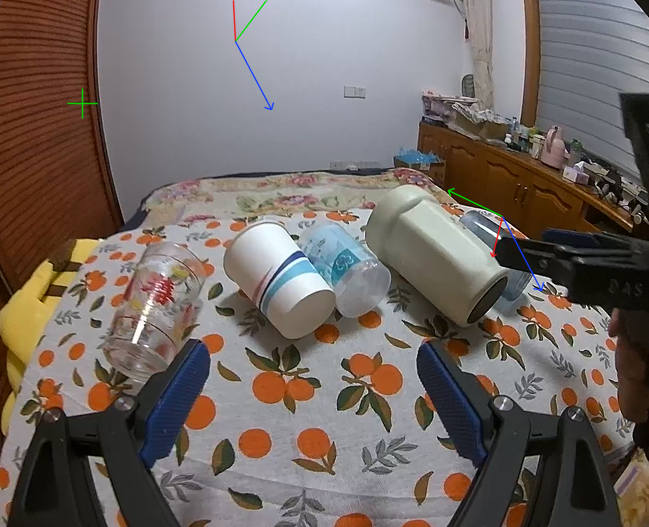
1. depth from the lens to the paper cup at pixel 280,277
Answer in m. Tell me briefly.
Approximately 0.208 meters.
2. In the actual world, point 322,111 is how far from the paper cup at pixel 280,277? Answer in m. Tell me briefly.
Roughly 2.059 meters.
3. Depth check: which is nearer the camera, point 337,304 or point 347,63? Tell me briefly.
Point 337,304 is closer.
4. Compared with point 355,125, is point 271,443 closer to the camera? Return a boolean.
true
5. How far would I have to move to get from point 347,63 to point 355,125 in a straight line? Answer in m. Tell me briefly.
About 0.505 meters apart.
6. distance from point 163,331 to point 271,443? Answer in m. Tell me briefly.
Around 0.103 meters, point to point.
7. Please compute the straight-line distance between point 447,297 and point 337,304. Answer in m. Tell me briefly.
Just about 0.094 meters.
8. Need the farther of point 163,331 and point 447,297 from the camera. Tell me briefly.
Point 447,297 is farther.
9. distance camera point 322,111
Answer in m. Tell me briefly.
Roughly 1.923 meters.
